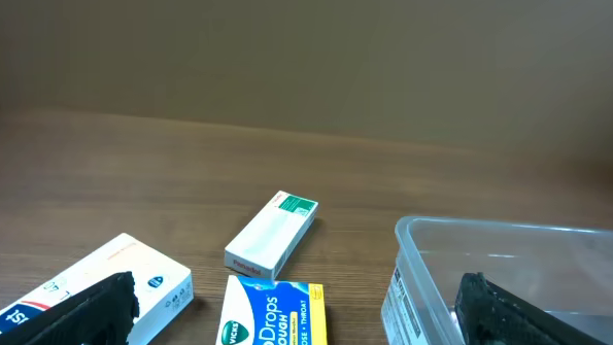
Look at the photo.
Operator: What's the camera depth reading for pixel x=491, y=228?
Robot: Approx. 25.8cm
Operator: Would pixel x=348, y=322 be farther from the viewpoint than pixel x=252, y=165?
Robot: No
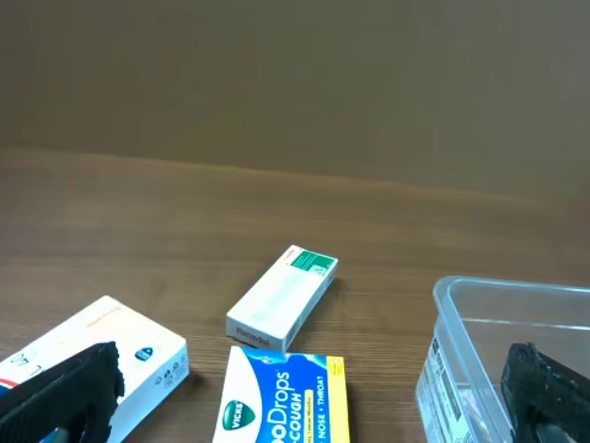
Operator: What's the camera depth reading for pixel x=588, y=124?
Robot: Approx. 58.2cm
Operator: Would pixel x=456, y=398 be farther from the viewpoint than pixel x=267, y=133?
Robot: No
